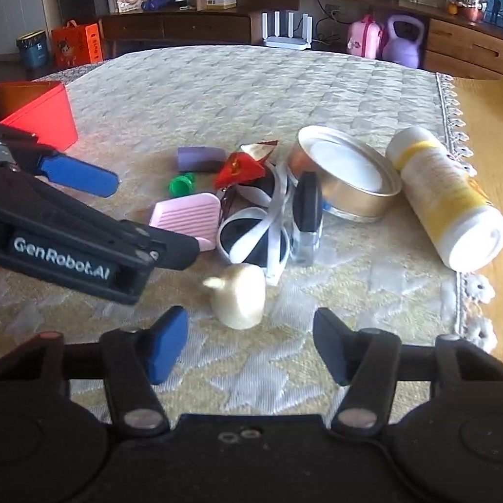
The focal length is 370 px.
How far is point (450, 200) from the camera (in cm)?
18.3
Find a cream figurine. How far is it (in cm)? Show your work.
Pixel: (241, 297)
Opposite edges: (229, 266), (251, 328)
Span in the image = √((251 - 229)² + (328 - 266)²) = 66 px
Real span ≈ 3.1 cm
Distance from the camera = focal length × real span / span in the image = 370 × 3.1 / 66 = 17.4 cm
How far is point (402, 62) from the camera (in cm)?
134.2
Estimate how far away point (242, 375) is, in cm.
15.6
